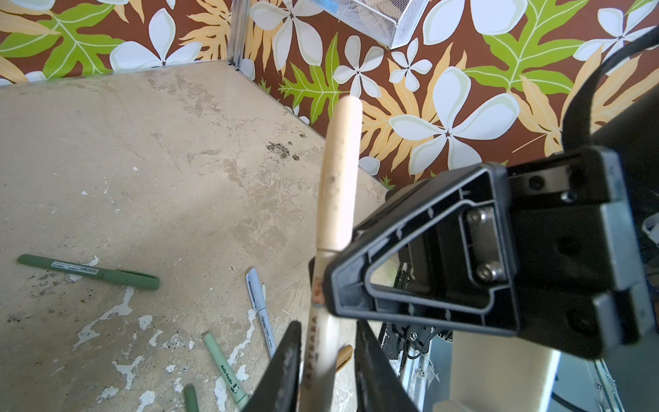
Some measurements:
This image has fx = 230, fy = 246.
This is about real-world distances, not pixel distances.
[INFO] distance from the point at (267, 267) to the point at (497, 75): 57.4 centimetres
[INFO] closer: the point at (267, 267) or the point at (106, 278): the point at (106, 278)
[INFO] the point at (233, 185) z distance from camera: 43.9 centimetres
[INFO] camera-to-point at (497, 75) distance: 47.7 centimetres
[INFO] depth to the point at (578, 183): 8.4 centimetres
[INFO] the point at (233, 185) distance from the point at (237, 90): 32.7 centimetres
